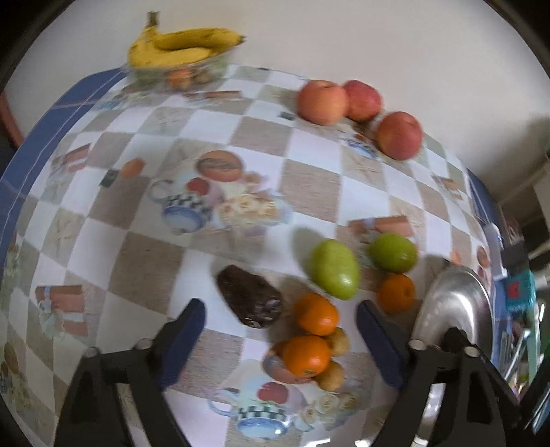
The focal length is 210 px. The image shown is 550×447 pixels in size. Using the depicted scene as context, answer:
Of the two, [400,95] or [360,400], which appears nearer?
[360,400]

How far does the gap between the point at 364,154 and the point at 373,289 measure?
0.603 feet

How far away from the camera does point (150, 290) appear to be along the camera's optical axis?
0.512ft

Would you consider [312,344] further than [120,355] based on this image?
Yes

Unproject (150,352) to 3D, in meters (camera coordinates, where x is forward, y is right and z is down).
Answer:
(0.063, -0.050, 0.043)

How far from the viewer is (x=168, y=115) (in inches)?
8.87

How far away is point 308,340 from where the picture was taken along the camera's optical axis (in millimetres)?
142

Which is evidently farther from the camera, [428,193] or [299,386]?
[428,193]

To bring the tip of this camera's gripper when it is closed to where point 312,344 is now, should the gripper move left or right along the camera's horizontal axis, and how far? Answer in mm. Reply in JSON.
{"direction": "right", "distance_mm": 25}

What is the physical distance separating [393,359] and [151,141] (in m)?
0.301

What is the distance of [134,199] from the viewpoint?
18.0 centimetres

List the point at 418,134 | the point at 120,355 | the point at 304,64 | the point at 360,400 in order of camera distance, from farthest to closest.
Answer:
the point at 304,64 → the point at 418,134 → the point at 360,400 → the point at 120,355

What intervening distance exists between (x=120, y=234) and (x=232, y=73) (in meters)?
0.344

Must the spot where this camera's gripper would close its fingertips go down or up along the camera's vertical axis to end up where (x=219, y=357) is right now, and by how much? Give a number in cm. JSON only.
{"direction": "down", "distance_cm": 6.0}

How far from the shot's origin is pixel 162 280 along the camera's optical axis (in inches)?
6.38

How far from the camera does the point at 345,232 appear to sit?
0.213m

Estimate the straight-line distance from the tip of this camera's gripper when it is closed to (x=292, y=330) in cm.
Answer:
5.8

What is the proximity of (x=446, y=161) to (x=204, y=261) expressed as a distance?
49.6cm

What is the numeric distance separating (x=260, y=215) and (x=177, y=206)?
83 millimetres

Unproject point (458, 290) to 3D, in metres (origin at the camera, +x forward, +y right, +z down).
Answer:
(0.213, 0.254, 0.068)

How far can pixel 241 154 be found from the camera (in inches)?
8.64

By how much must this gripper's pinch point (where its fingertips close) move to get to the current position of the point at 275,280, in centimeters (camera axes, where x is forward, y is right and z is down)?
(5.2, -0.3, -0.1)

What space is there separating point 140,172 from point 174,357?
0.678ft

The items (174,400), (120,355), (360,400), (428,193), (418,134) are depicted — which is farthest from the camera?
(428,193)

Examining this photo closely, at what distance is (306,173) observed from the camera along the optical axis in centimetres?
22.5

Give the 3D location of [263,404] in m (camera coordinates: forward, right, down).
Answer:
(0.140, -0.013, 0.137)

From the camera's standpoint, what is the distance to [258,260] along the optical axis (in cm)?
18.6
